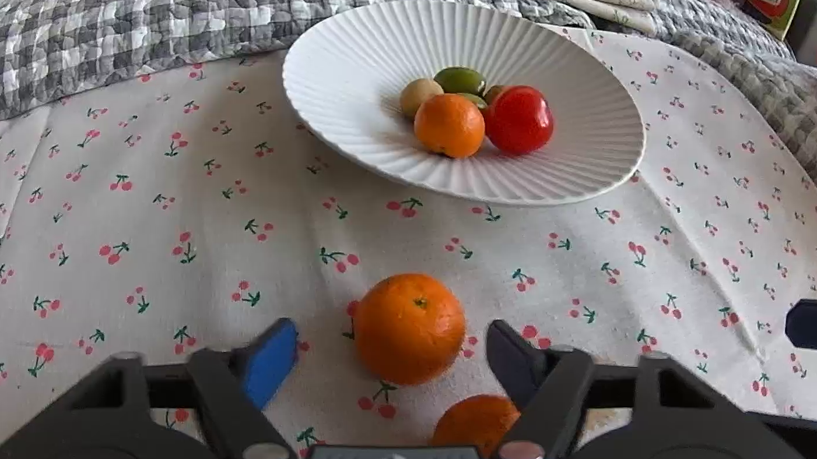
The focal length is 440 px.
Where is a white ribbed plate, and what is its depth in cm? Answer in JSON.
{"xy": [345, 71], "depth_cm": 25.8}
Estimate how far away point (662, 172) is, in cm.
26.3
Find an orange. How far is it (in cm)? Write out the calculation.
Pixel: (410, 326)
Endpoints: (354, 329), (465, 329)
Apparent size = 465 - 354 = 111 px
Real size ~ 4.0 cm
Depth = focal length * real size / apparent size = 440 * 4.0 / 111 = 15.9 cm
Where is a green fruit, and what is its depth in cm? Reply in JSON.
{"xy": [455, 79], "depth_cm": 25.7}
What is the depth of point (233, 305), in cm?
17.5
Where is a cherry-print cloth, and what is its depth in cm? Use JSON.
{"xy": [160, 215], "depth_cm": 20.3}
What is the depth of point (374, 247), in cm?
20.2
